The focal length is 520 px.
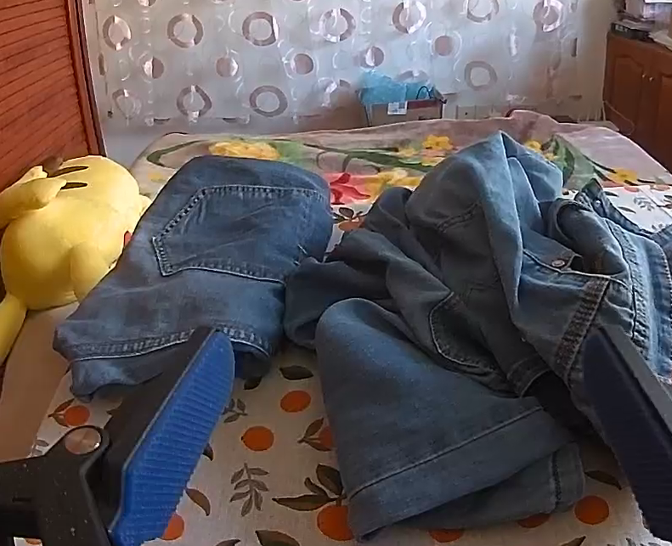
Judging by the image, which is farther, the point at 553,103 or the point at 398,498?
the point at 553,103

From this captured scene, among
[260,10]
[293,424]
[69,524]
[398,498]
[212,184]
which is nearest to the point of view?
[69,524]

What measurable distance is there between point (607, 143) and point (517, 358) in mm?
1346

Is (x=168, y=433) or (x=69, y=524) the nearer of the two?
(x=69, y=524)

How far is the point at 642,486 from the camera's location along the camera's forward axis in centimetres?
7.7

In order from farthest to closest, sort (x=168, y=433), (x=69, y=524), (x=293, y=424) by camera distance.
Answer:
(x=293, y=424) > (x=168, y=433) > (x=69, y=524)

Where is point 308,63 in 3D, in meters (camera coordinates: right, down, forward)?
(-0.125, -0.840, 2.010)

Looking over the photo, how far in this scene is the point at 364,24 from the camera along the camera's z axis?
76.28 inches

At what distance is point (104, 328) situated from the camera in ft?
0.984

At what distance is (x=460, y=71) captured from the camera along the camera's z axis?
202.6 centimetres

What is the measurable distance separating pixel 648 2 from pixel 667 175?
3.284ft

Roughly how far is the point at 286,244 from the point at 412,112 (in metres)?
1.671

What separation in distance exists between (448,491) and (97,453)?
212 mm

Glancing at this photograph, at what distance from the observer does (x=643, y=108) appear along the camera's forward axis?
5.893 feet

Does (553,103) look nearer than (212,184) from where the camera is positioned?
No

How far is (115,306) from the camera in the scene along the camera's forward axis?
0.309 metres

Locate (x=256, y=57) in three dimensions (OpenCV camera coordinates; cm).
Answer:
(-33.8, -85.6, 198.6)

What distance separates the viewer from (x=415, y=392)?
0.967 ft

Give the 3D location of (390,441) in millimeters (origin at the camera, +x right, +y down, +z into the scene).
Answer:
(27, 92, 275)

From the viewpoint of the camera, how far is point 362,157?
1307mm

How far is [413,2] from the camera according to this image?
189.2cm

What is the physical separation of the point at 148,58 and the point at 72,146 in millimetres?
1042

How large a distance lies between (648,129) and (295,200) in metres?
1.930
